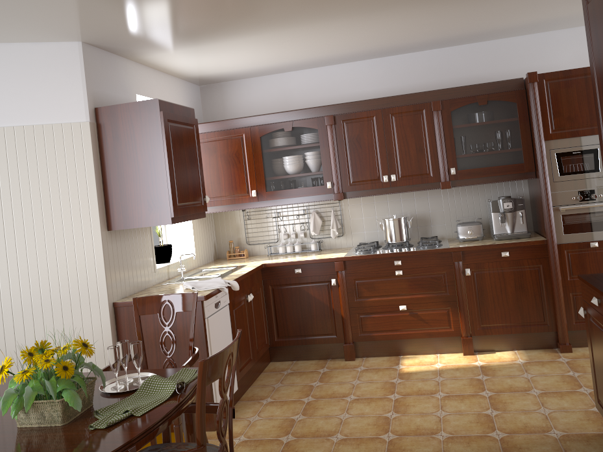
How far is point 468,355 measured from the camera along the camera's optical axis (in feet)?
14.4

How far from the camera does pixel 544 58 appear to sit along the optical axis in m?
4.63

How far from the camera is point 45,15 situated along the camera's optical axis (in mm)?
2945

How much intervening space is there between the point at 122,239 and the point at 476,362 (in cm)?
262

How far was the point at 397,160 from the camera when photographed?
14.9 ft

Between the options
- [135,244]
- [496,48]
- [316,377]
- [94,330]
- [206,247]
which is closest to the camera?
[94,330]

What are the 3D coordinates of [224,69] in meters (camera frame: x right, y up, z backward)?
(-0.64, 1.31, -4.72)

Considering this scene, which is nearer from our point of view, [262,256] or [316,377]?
[316,377]

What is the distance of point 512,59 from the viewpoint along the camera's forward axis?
4688 millimetres

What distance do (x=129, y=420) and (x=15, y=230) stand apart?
6.73 feet

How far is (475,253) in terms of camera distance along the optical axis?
14.3ft

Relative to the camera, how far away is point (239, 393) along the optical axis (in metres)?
4.04

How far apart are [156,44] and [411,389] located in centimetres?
282

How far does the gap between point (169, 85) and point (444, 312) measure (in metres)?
2.84

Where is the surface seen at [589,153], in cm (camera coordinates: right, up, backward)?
(209, 53, -411)

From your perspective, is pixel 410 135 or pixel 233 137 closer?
pixel 410 135

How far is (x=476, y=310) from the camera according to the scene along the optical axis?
4.39 m

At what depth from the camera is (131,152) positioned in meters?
3.54

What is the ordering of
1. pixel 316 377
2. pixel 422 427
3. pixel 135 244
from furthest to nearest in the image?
pixel 316 377
pixel 135 244
pixel 422 427

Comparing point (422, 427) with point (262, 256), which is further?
point (262, 256)

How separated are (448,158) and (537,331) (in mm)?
1429

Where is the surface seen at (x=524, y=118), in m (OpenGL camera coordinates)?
(1.69, 0.81, -4.28)

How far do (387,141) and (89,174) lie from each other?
7.38 ft
